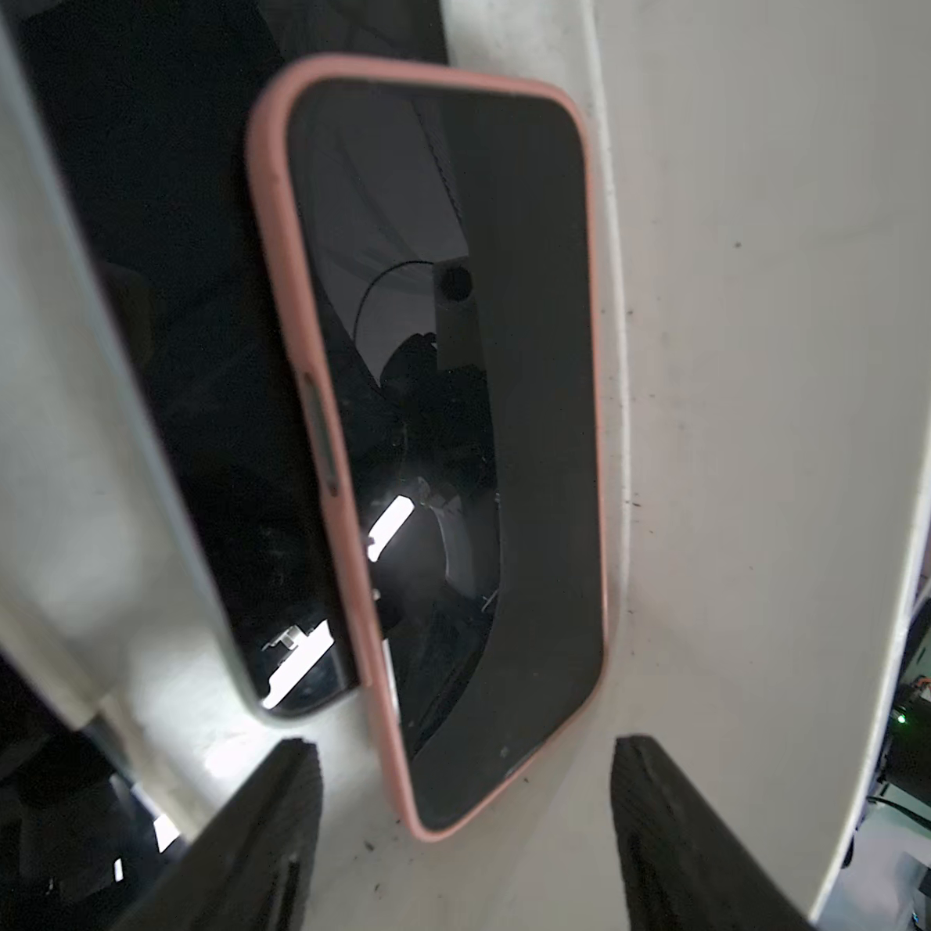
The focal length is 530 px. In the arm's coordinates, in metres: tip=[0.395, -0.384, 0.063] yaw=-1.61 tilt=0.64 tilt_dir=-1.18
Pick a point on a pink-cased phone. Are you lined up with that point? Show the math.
Pink-cased phone: pixel (272, 187)
Where the gripper would land if lowered vertically: (366, 651)
Gap right in the picture ≈ -0.023 m
Gap up in the picture ≈ 0.090 m
Picture right, in the arm's axes = (cos(yaw), sin(yaw)) = (cos(-1.61), sin(-1.61)) = (-0.039, -0.999)
Picture up, in the arm's axes = (-sin(yaw), cos(yaw)) = (0.999, -0.039)
Move = gap right * picture right + gap up * picture up = -0.023 * (-0.039, -0.999) + 0.090 * (0.999, -0.039) = (0.091, 0.019) m
Target = tip + move = (0.395, -0.384) + (0.091, 0.019) = (0.486, -0.365) m
Length of the move = sqrt(0.091^2 + 0.019^2) = 0.093 m
Lined up (within 0.02 m)? 0.093 >= 0.02, so no
